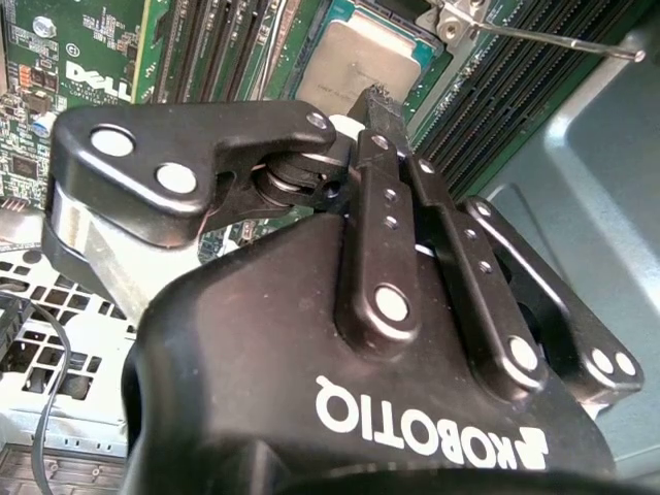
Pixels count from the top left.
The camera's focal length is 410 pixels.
From the camera's viewpoint, the closer of the surface at 332,104 and the surface at 376,160 is the surface at 376,160.
A string stretched from the surface at 451,242 to the surface at 357,422 would measure 4.7 cm.
Taking depth into account, the surface at 319,138 and the surface at 635,189 are 12.6 cm apart.
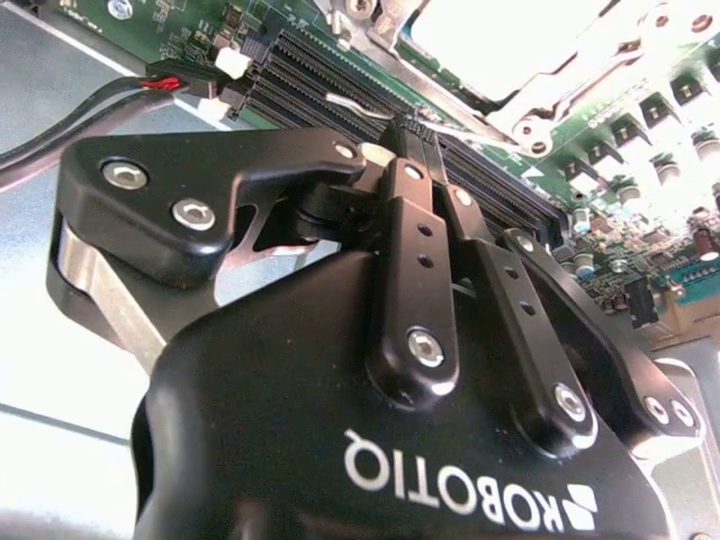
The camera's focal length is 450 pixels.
From the camera's viewpoint, the closer of the surface at 322,227 and the surface at 451,449 is the surface at 451,449.
A string stretched from the surface at 428,286 to the surface at 35,360 would measure 10.0 cm.
Taking depth into account, the surface at 331,48 and the surface at 451,449 are 13.1 cm apart.
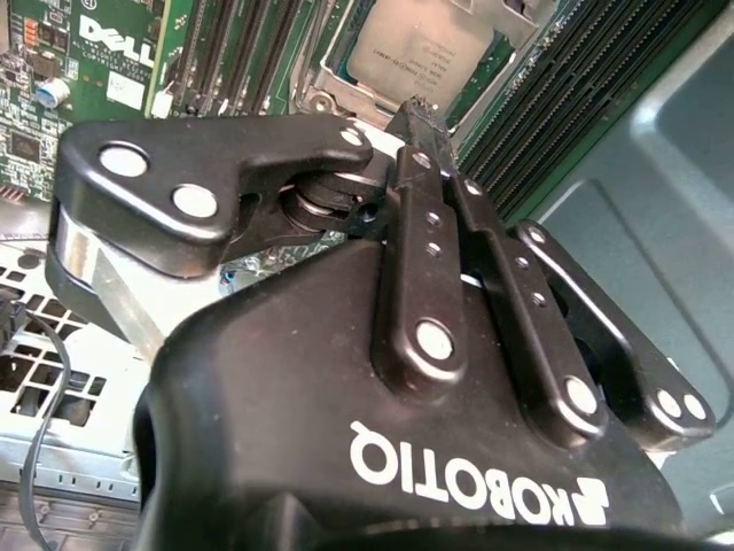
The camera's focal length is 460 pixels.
From the camera's viewpoint, the closer of the surface at 498,178 and the surface at 421,36 is the surface at 421,36.
A string stretched from the surface at 477,59 to the surface at 653,266 would measure 9.6 cm.
Taking depth into account, the surface at 498,178 and the surface at 44,364 are 24.2 cm apart.
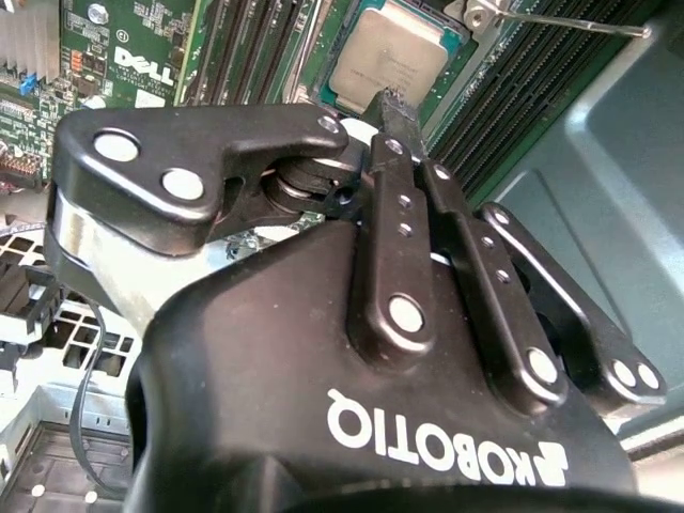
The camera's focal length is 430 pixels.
From the camera's viewpoint, the closer of the surface at 678,162 and the surface at 158,135 is the surface at 158,135.
A string stretched from the surface at 87,55 to the surface at 158,135 would measure 16.1 cm.
Taking depth into account, the surface at 235,58 and the surface at 344,338 are 16.8 cm apart.
